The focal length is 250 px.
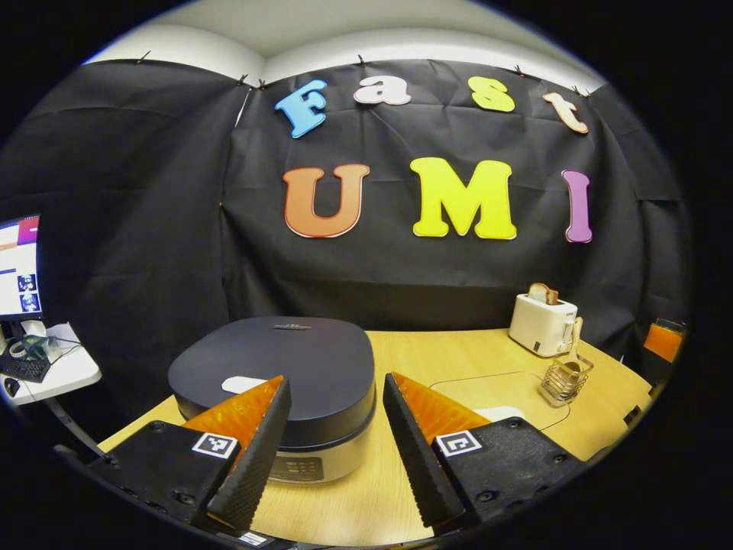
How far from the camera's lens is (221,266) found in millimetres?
825

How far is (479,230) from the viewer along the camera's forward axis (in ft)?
2.274

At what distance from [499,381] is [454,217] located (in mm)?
541

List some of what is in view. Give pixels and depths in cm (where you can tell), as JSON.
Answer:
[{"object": "wooden spoon", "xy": [573, 347]}, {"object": "chopstick holder", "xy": [562, 380]}, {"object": "bench", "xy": [448, 359], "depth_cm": 56.1}]

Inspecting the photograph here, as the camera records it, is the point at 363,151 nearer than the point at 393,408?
No

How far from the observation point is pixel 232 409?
0.089m

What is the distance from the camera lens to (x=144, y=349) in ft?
1.722

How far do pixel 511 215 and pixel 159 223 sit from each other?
116.9cm

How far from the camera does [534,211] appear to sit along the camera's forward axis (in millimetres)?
627

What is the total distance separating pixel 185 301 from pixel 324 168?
74.0cm

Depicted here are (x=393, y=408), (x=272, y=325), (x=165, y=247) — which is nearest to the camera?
(x=393, y=408)

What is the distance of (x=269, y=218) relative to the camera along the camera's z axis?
30.82 inches

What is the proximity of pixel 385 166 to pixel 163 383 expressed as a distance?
1196 millimetres

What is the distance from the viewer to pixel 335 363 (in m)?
0.219

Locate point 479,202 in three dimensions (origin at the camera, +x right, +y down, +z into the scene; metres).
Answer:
(0.360, -0.255, 0.674)

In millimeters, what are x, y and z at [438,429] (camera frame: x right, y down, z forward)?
(33, 74, 80)

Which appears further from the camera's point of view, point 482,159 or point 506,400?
point 482,159

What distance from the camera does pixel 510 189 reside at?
63.5 centimetres
